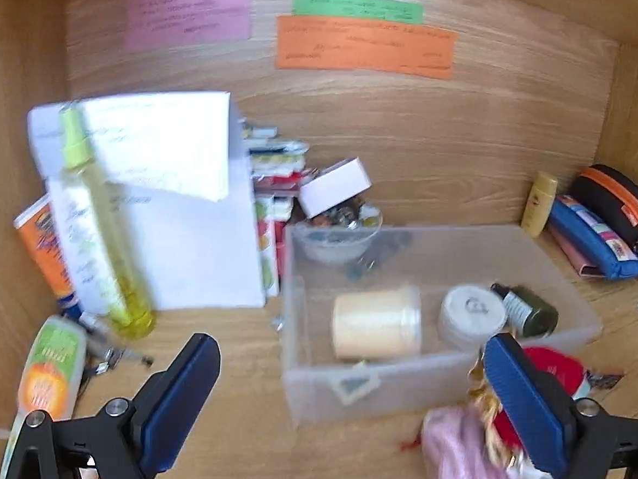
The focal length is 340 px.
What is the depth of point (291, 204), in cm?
31.0
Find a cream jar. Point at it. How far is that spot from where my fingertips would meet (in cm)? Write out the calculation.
Where the fingertips would meet: at (353, 332), depth ≈ 13.1 cm
Cream jar: at (377, 322), depth ≈ 24.2 cm
Ahead = object depth − fingertip depth = 24.2 − 13.1 = 11.1 cm
Right of the fingertips ≈ 1.7 cm
Down from the fingertips ≈ 2.2 cm
Straight-line distance = √(ahead² + right² + down²) = √(11.1² + 1.7² + 2.2²) = 11.4 cm
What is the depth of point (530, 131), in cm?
42.8
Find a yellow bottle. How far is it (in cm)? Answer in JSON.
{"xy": [96, 223], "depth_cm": 20.4}
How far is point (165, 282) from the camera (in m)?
0.293
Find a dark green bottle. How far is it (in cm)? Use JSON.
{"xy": [530, 308], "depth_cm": 27.5}
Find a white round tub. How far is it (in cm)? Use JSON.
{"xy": [473, 316], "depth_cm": 28.9}
